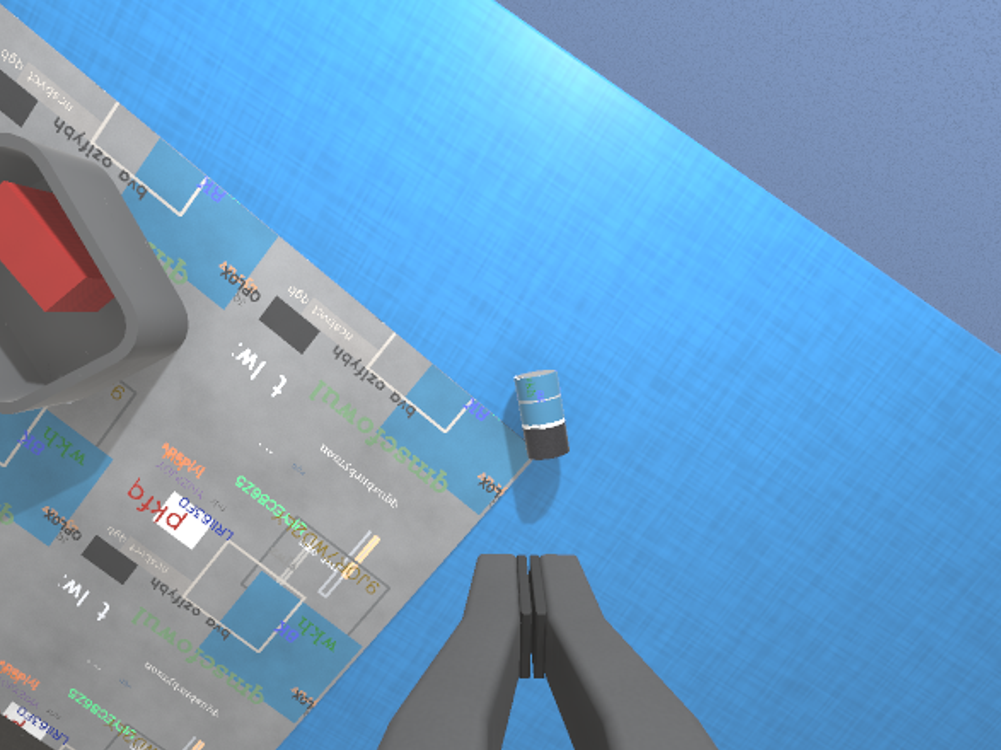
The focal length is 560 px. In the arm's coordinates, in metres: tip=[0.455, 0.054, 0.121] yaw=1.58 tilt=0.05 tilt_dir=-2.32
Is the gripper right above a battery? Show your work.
Battery: at (541, 415)
Going straight down, the gripper lands at: (522, 418)
Offset right in the picture ≈ 0.011 m
Offset up in the picture ≈ 0.004 m
Picture right, in the arm's axes = (cos(yaw), sin(yaw)) = (cos(1.58), sin(1.58)) = (-0.009, 1.000)
Picture up, in the arm's axes = (-sin(yaw), cos(yaw)) = (-1.000, -0.009)
Move = offset right · picture right + offset up · picture up = 0.011 · (-0.009, 1.000) + 0.004 · (-1.000, -0.009) = (-0.004, 0.011) m
New position = tip + move = (0.455, 0.054) + (-0.004, 0.011) = (0.451, 0.065) m
Length of the move = √((-0.004)² + 0.011²) = 0.012 m
Lined up (within 0.02 m)? 0.012 < 0.02, so yes
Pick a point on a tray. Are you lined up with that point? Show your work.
Tray: at (62, 341)
Going straight down, the gripper lands at: (522, 418)
Offset right in the picture ≈ -0.284 m
Offset up in the picture ≈ 0.040 m
Picture right, in the arm's axes = (cos(yaw), sin(yaw)) = (cos(1.58), sin(1.58)) = (-0.009, 1.000)
Picture up, in the arm's axes = (-sin(yaw), cos(yaw)) = (-1.000, -0.009)
Move = offset right · picture right + offset up · picture up = -0.284 · (-0.009, 1.000) + 0.040 · (-1.000, -0.009) = (-0.037, -0.284) m
New position = tip + move = (0.455, 0.054) + (-0.037, -0.284) = (0.418, -0.230) m
Length of the move = √((-0.037)² + (-0.284)²) = 0.286 m
Lined up (within 0.02 m)? 0.286 ≥ 0.02, so no
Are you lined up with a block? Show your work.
Block: at (40, 248)
Going straight down, the gripper lands at: (522, 418)
Offset right in the picture ≈ -0.257 m
Offset up in the picture ≈ 0.092 m
Picture right, in the arm's axes = (cos(yaw), sin(yaw)) = (cos(1.58), sin(1.58)) = (-0.009, 1.000)
Picture up, in the arm's axes = (-sin(yaw), cos(yaw)) = (-1.000, -0.009)
Move = offset right · picture right + offset up · picture up = -0.257 · (-0.009, 1.000) + 0.092 · (-1.000, -0.009) = (-0.090, -0.258) m
New position = tip + move = (0.455, 0.054) + (-0.090, -0.258) = (0.365, -0.204) m
Length of the move = √((-0.090)² + (-0.258)²) = 0.273 m
Lined up (within 0.02 m)? 0.273 ≥ 0.02, so no
